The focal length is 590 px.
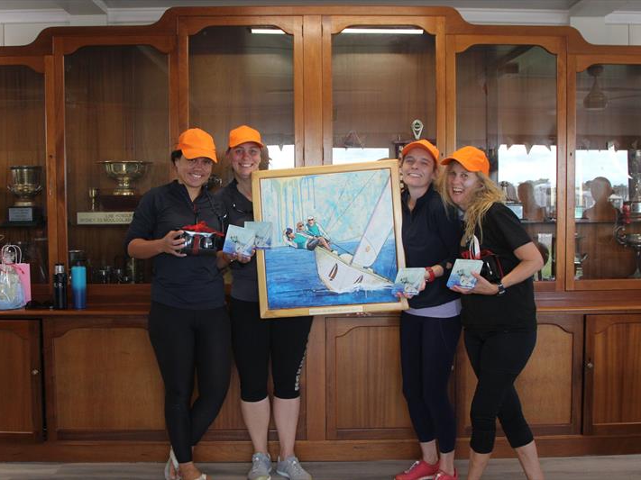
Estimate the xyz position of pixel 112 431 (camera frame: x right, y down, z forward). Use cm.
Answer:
(-107, 99, 302)

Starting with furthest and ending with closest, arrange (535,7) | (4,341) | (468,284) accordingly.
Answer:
1. (535,7)
2. (4,341)
3. (468,284)

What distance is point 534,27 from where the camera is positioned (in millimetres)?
3228

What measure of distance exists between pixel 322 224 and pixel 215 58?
127 centimetres

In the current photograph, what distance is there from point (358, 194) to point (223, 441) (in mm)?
1469

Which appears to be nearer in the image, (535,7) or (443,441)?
(443,441)

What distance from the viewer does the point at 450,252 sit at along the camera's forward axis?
2.57 m

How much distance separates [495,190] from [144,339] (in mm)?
1864

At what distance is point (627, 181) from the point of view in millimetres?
3476

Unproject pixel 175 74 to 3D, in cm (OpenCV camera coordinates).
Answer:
(-78, -89, 315)

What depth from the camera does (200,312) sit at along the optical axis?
8.28 feet

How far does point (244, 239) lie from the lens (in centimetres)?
244

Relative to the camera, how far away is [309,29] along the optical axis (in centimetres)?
311

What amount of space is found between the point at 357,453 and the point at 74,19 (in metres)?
3.17

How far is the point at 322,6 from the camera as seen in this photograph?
122 inches

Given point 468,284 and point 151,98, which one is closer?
point 468,284

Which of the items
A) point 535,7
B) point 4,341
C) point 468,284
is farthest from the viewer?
point 535,7

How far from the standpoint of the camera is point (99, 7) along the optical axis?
3.64 metres

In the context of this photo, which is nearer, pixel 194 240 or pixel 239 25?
pixel 194 240

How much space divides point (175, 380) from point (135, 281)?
0.92 metres

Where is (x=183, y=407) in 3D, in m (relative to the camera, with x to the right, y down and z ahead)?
(-0.60, 0.73, 2.57)

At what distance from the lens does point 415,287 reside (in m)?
2.46

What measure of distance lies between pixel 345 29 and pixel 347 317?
1.53 m
